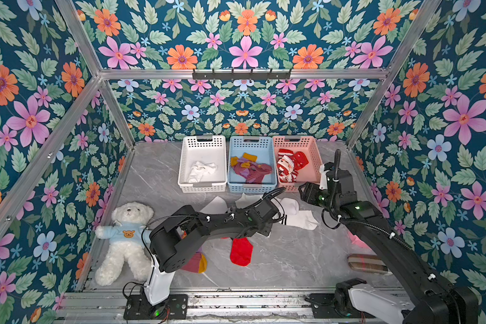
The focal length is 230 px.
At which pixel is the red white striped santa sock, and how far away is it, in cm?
(287, 172), 100.8 cm
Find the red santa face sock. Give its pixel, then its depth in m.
(300, 160), 1.136 m
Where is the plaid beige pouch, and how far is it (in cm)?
(357, 262), 80.9 cm
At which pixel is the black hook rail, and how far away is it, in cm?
(213, 76), 93.4 cm
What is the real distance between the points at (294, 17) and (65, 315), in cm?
124.9
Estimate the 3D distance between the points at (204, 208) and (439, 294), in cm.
74.2
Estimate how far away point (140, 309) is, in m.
0.74
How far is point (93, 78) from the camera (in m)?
0.93
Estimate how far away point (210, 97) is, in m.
1.06
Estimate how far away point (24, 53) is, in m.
0.64
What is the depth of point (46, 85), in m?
0.71
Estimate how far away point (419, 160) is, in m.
0.83
